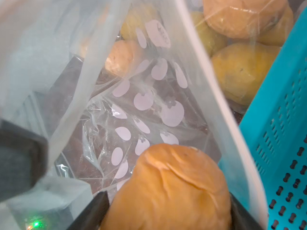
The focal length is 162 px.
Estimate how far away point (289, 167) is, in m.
0.174
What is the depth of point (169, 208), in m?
0.068
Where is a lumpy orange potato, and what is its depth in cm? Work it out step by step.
Location: (171, 193)
Edge pixels: (115, 196), (229, 196)
Apparent size = 229 - 115 = 114 px
Real size ≈ 5.4 cm
Distance from the camera = focal length * real size / apparent size = 162 * 5.4 / 114 = 7.7 cm
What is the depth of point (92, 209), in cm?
7.8
